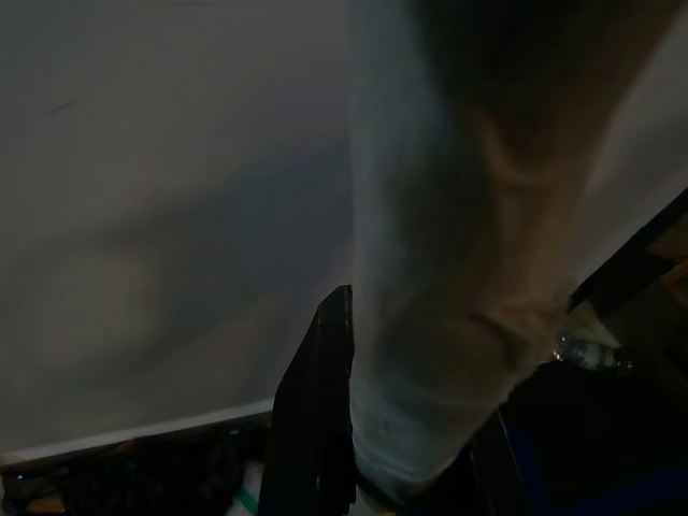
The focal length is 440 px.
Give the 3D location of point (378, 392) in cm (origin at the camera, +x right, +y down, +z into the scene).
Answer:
(0.4, 1.9, 6.0)

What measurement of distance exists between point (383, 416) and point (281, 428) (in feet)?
0.055

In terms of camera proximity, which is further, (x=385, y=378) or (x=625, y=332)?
(x=625, y=332)

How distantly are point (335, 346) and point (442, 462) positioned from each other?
2.5 cm

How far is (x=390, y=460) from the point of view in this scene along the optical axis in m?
0.064

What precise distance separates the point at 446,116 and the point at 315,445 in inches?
1.91

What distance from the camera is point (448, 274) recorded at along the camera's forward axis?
2.25 inches

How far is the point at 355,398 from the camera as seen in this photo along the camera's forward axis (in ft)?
0.211

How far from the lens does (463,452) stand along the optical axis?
0.065m

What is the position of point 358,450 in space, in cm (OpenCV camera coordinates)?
(0.2, 3.0, 6.7)

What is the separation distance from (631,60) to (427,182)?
2.4 cm

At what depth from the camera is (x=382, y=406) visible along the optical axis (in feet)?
0.198

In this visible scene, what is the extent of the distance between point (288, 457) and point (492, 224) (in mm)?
43

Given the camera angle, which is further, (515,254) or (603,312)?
(603,312)

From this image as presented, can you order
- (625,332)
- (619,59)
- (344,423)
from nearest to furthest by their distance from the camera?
(619,59)
(344,423)
(625,332)

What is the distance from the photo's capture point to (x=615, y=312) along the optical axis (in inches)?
34.11

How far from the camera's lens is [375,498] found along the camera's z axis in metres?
0.069

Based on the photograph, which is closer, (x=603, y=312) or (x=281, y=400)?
(x=281, y=400)

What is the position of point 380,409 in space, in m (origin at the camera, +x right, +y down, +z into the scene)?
(0.004, 0.021, 0.061)

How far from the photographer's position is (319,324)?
0.082m

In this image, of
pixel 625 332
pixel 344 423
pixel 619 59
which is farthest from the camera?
pixel 625 332

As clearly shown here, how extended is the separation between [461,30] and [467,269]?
28mm

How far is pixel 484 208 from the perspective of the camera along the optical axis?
51 millimetres
